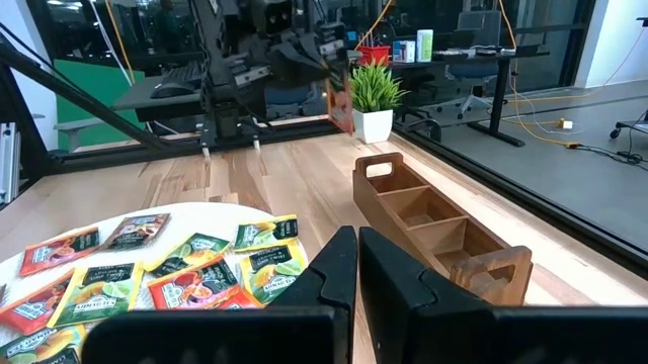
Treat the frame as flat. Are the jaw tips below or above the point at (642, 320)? above
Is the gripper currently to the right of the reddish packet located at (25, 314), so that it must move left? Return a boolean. true
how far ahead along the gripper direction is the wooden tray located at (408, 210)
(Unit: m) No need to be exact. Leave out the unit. 0.27
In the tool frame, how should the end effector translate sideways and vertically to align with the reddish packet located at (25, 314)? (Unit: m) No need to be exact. left: 0.29, then down: 0.16
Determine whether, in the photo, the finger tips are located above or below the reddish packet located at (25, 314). above
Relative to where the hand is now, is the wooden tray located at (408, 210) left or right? right
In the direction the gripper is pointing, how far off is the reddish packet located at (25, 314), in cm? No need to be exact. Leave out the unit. 14
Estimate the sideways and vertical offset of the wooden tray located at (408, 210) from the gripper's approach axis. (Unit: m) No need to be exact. right: 0.09, then down: 0.12
